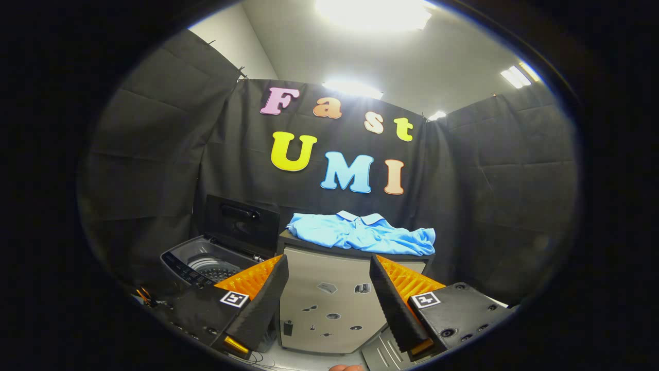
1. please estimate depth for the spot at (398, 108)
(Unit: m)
~1.397 meters.
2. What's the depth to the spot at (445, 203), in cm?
~101.9 centimeters.
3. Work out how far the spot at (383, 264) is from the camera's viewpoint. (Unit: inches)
~5.0 inches.
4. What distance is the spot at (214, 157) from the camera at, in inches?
~36.0 inches.
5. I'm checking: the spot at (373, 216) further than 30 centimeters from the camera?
Yes.
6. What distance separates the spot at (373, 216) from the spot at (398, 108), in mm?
~1416 millimeters.
